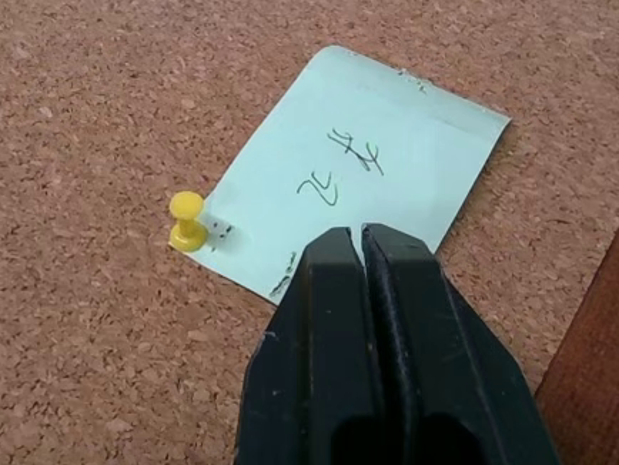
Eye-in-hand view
Input: Pick the nearer of the point at (117, 96) and the point at (80, 444).
Output: point at (80, 444)
Input: At what distance from the camera does the yellow pushpin appear? I need it in centimetres. Number only.
Output: 11.3
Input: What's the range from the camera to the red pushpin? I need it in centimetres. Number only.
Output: red pushpin not found
